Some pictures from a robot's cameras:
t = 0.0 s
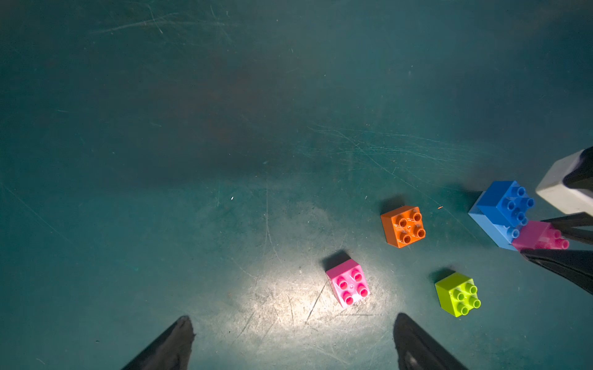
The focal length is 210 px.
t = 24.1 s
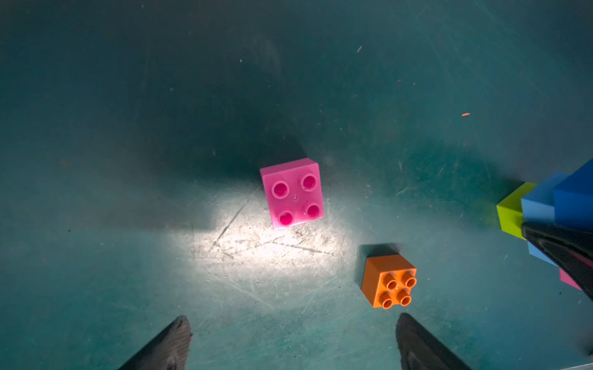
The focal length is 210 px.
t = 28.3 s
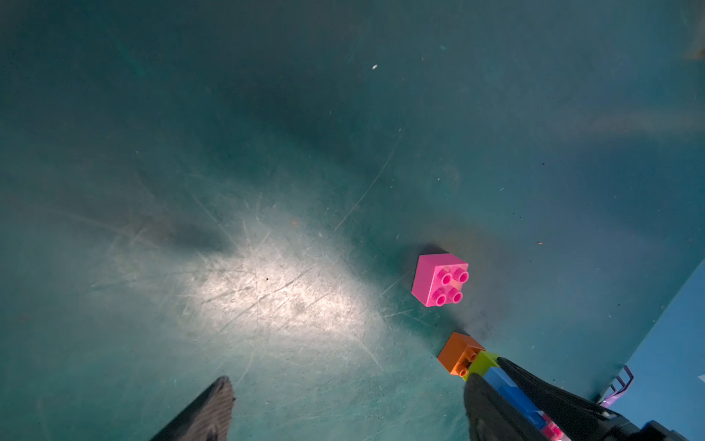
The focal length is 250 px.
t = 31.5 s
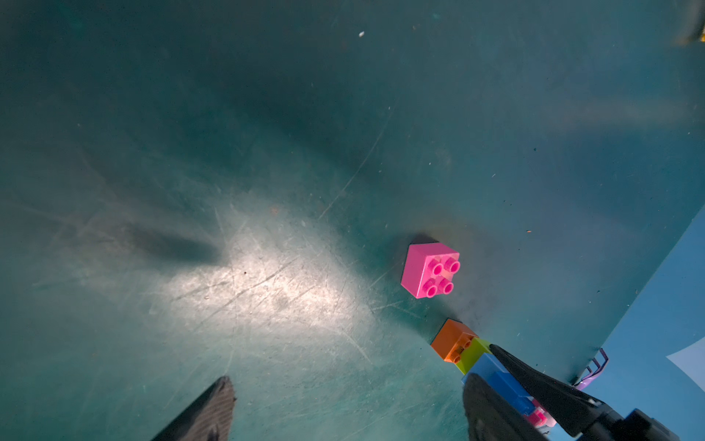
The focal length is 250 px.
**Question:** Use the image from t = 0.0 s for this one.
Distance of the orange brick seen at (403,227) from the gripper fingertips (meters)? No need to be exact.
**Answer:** 0.15

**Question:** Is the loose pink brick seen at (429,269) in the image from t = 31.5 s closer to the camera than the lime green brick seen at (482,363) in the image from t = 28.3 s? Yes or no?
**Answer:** Yes

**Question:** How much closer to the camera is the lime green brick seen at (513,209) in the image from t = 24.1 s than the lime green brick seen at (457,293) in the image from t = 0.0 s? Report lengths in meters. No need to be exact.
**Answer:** 0.05

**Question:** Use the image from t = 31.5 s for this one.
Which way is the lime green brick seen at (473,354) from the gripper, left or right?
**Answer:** right

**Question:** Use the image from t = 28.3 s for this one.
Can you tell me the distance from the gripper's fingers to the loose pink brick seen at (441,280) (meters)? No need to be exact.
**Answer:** 0.10

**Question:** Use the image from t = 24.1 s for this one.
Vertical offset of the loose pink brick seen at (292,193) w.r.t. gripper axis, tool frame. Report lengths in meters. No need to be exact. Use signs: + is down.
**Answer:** -0.04

